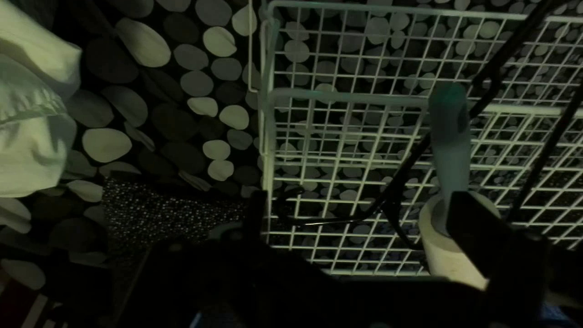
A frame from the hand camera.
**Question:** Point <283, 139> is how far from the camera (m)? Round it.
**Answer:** Roughly 0.68 m from the viewpoint.

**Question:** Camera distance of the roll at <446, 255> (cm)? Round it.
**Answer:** Estimated at 28 cm.

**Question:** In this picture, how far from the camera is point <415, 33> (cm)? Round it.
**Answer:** I'd say 54 cm.

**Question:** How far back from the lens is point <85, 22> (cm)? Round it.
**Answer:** 51 cm.

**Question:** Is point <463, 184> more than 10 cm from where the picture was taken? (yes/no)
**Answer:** Yes

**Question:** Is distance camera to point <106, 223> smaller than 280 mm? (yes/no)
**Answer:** No

